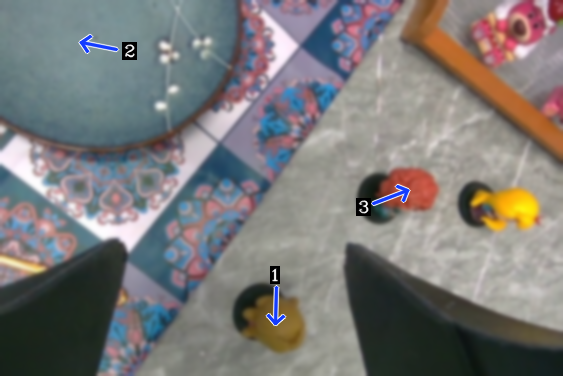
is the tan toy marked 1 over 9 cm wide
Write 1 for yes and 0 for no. 0
